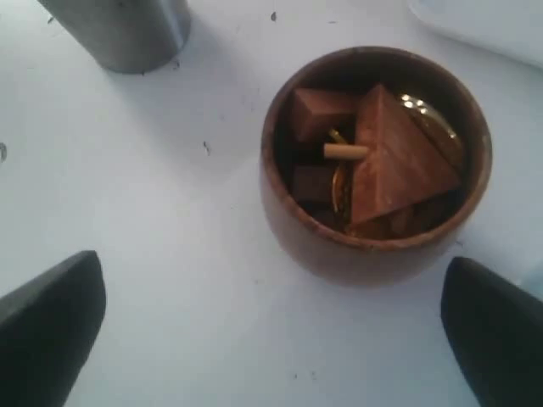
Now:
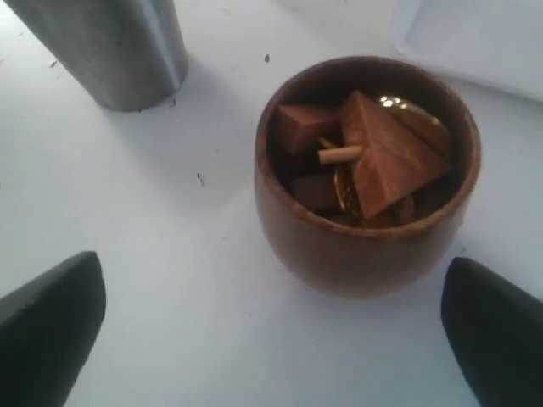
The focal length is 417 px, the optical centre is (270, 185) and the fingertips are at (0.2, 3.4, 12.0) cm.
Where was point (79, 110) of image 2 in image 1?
[80, 71]
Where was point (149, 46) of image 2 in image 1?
[151, 6]
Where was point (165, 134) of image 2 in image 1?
[169, 98]
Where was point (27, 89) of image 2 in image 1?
[28, 46]
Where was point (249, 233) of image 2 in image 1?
[256, 205]
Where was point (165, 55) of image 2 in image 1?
[167, 14]
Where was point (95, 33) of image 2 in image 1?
out of view
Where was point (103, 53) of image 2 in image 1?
[104, 14]
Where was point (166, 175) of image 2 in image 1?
[172, 143]
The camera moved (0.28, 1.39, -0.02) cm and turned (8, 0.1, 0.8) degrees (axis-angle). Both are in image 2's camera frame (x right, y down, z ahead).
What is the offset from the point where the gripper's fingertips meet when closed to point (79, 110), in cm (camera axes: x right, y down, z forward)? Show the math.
Match in image 1: (80, 71)
Lens distortion: small
Without the rotation = (80, 71) rotated by (-8, -0.1, -0.8) degrees = (83, 134)
Parallax in y = 134 - 110 = 24 px
Pixels from centre = 134 - 185 = -51 px
Depth = (focal length * move down - pixels from centre * move ahead) / parallax = (417 * 1.39 - (-51) * (-0.02)) / 24 = (579.63 - 1.02) / 24 = 578.61 / 24 = 24.1 cm
Right of the camera = (x - centre x) * depth / focal length = (79 - 270) * 24.1 / 417 = -11.0 cm
Down from the camera = (y - centre y) * depth / focal length = (110 - 185) * 24.1 / 417 = -4.3 cm
Offset = (right, down, depth) - fingertips = (-11.0, -4.3, 24.1) - (0.2, 3.4, 12.0) = (-11.2, -7.7, 12.1) cm
Between the fingers? no
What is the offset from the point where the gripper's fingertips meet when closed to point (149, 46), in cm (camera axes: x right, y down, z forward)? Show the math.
Match in image 1: (151, 6)
Lens distortion: small
Without the rotation = (151, 6) rotated by (-8, -0.1, -0.8) degrees = (154, 73)
Parallax in y = 73 - 46 = 27 px
Pixels from centre = 73 - 185 = -112 px
Depth = (focal length * move down - pixels from centre * move ahead) / parallax = (417 * 1.39 - (-112) * (-0.02)) / 27 = (579.63 - 2.24) / 27 = 577.39 / 27 = 21.4 cm
Right of the camera = (x - centre x) * depth / focal length = (149 - 270) * 21.4 / 417 = -6.2 cm
Down from the camera = (y - centre y) * depth / focal length = (46 - 185) * 21.4 / 417 = -7.1 cm
Offset = (right, down, depth) - fingertips = (-6.2, -7.1, 21.4) - (0.2, 3.4, 12.0) = (-6.4, -10.5, 9.4) cm
Between the fingers? no
